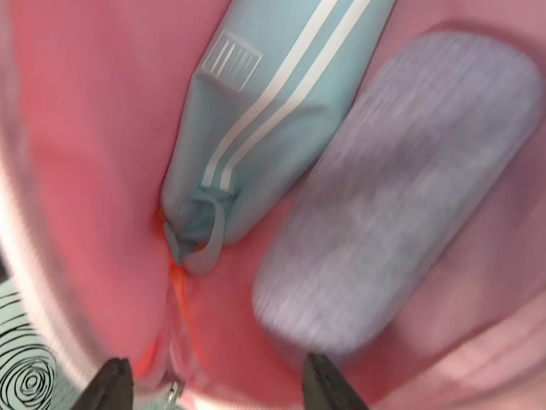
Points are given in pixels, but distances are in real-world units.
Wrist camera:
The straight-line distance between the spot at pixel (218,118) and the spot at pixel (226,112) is 0.6 cm.
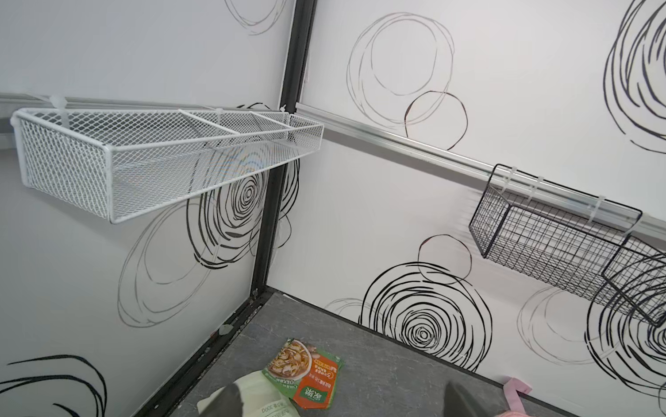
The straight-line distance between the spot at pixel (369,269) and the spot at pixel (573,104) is 50.3 cm.
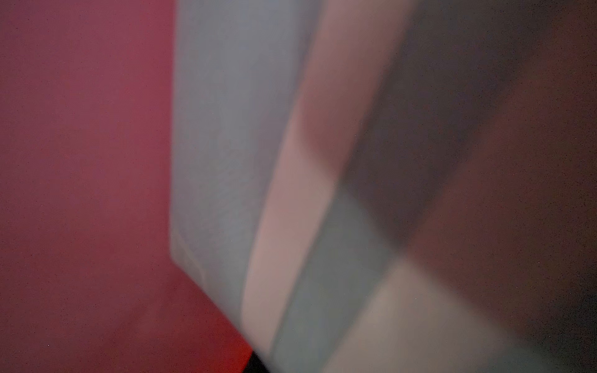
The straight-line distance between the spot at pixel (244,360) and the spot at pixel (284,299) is 8.3 cm.
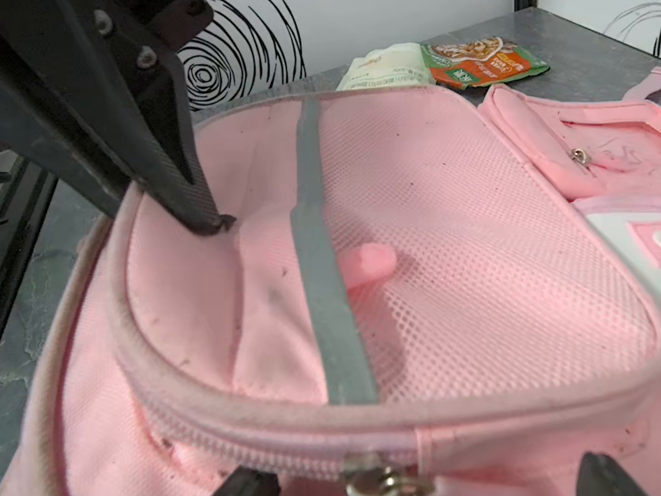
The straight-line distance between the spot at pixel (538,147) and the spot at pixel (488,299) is 14.7 cm.
